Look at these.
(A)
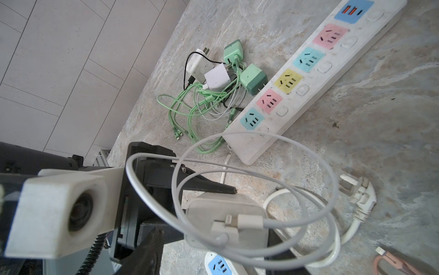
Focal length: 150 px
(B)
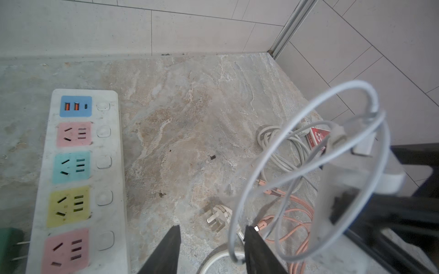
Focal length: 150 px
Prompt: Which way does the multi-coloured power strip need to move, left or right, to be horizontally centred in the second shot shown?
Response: right

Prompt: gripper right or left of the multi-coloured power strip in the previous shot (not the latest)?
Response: left

